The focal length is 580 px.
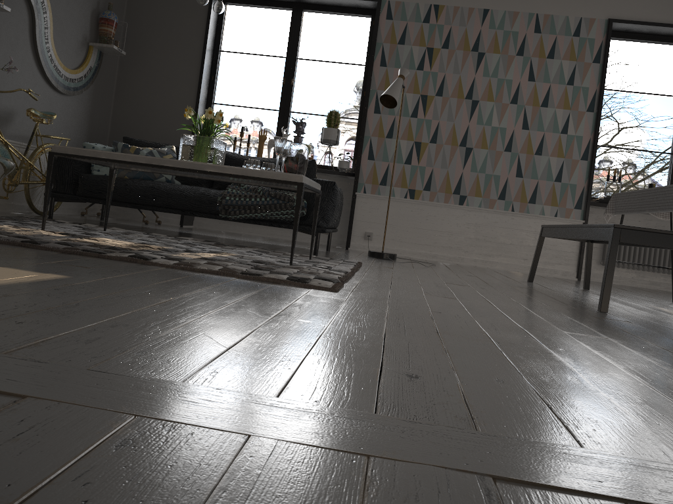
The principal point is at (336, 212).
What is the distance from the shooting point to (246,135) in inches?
1493

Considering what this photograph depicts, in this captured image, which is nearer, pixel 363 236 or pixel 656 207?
pixel 656 207

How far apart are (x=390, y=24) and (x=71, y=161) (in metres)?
3.39

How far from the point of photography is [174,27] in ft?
20.6

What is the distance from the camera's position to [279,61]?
3779cm

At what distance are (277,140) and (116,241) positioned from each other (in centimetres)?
107

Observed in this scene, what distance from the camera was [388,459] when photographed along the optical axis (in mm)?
744

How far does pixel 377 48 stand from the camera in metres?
6.04

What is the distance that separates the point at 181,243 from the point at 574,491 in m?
3.19

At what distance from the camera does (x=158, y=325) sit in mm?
1348

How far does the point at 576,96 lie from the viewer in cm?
582

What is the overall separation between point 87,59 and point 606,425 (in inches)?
229

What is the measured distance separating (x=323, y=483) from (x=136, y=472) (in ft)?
0.67

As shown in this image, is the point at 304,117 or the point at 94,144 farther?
the point at 304,117

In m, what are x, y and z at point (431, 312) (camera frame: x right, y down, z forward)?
(0.35, 0.37, 2.16)

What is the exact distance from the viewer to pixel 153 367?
1.01 metres

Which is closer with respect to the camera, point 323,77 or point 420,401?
point 420,401

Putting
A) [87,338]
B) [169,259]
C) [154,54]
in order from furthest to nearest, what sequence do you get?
[154,54]
[169,259]
[87,338]

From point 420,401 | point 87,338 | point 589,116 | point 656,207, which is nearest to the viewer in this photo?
point 420,401

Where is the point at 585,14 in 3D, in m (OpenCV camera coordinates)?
(2.49, -1.98, 5.83)

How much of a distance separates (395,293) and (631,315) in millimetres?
1331

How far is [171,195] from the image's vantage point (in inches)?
176

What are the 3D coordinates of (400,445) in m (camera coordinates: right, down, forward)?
(0.09, 0.32, 0.79)
